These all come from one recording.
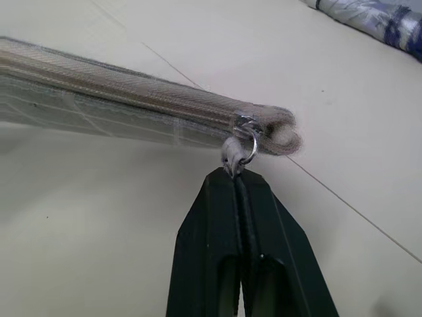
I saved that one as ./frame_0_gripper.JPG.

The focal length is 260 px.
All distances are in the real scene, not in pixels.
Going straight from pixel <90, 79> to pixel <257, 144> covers 6.2 centimetres.
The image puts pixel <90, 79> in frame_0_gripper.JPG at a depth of 8.9 centimetres.
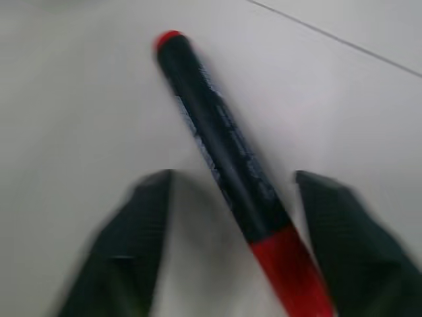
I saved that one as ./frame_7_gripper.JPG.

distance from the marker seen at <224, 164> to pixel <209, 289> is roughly 4.5 centimetres
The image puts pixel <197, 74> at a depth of 11.0 centimetres.
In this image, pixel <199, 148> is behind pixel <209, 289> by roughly 2.1 centimetres.
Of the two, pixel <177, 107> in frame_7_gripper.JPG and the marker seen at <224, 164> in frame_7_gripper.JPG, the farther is pixel <177, 107> in frame_7_gripper.JPG.
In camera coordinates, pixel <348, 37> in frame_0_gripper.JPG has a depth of 41.1 centimetres.
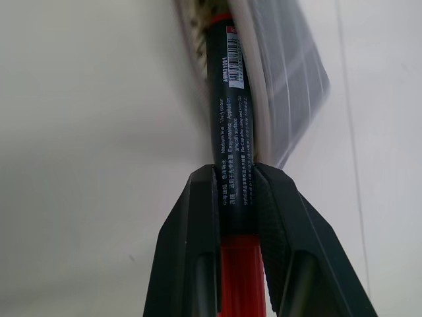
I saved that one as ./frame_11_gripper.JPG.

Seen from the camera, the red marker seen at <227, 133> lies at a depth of 9.3 centimetres.
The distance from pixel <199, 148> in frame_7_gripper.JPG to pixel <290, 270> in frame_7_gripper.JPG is 5.9 centimetres.
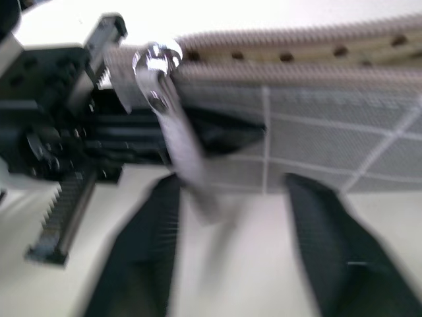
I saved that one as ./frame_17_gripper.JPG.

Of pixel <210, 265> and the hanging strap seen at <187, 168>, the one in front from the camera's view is the hanging strap seen at <187, 168>.
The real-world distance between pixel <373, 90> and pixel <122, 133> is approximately 9.5 centimetres.
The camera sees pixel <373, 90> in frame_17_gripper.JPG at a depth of 8.5 centimetres.
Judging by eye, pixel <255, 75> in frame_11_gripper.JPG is 9.9 centimetres from the camera.
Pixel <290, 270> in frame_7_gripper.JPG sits 8.6 centimetres from the camera.
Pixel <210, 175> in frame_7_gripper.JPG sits 11.0 centimetres from the camera.
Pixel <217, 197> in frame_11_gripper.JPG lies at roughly 8.1 centimetres from the camera.
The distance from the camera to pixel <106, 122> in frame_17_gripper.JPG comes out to 11.3 centimetres.
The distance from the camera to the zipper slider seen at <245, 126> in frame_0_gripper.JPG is 8.8 centimetres.
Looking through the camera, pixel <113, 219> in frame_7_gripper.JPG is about 7.0 centimetres away.
